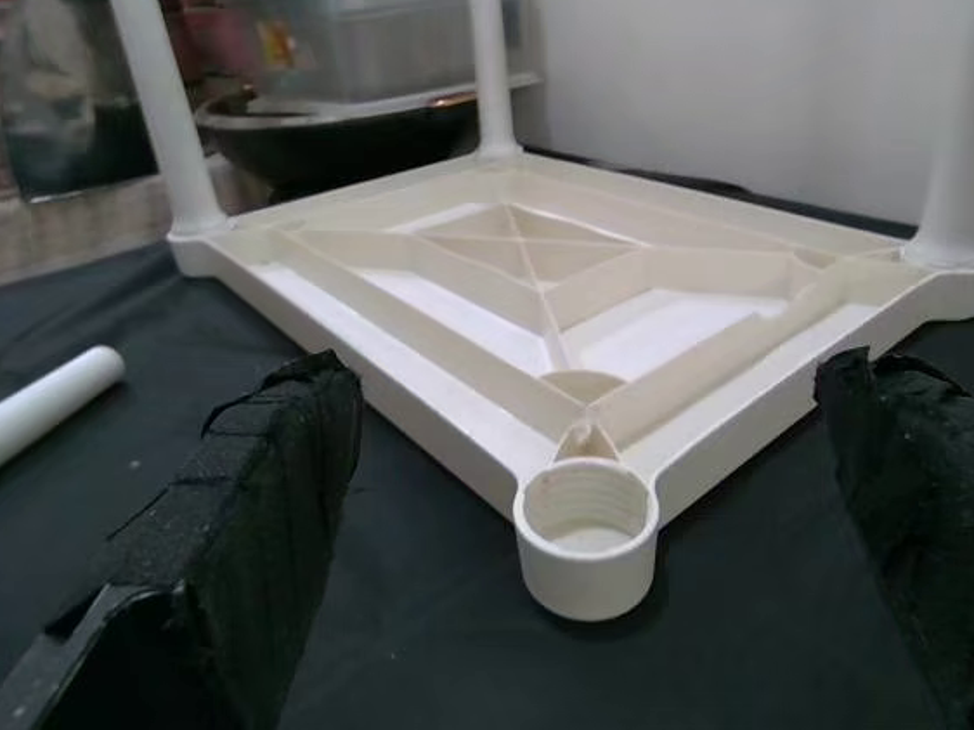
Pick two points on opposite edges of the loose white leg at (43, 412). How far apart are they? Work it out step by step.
Actual size ≈ 2.9 cm
Edges: (26, 387), (54, 427)
Size in the image = √((54 - 26)² + (427 - 387)²) = 49 px
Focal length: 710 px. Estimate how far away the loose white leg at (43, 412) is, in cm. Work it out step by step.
Depth = focal length · actual size / size in the image = 710 · 2.9 / 49 = 42.0 cm
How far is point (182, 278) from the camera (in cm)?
62.2
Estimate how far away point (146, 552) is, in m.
0.060
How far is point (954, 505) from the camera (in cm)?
7.0
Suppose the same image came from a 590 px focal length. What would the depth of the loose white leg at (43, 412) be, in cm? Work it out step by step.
Depth = focal length · actual size / size in the image = 590 · 2.9 / 49 = 34.9 cm
